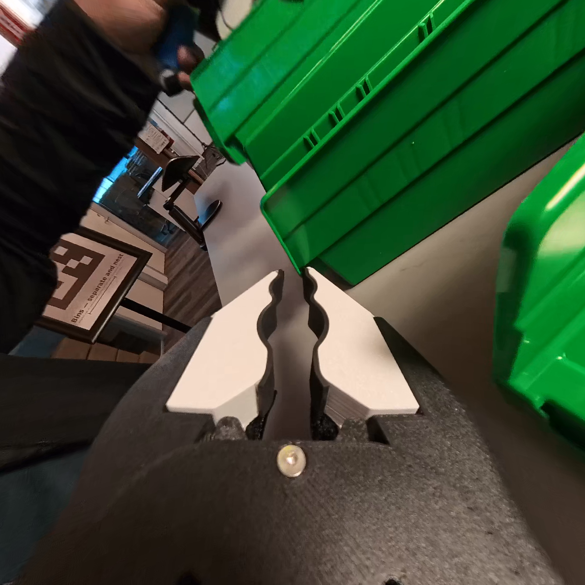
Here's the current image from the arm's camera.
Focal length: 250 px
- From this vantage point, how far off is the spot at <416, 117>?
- Close to 106 mm.
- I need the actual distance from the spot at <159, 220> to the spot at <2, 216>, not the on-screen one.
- About 4886 mm apart.
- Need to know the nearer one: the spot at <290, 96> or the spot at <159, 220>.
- The spot at <290, 96> is closer to the camera.
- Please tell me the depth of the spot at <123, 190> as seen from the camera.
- Roughly 4262 mm.
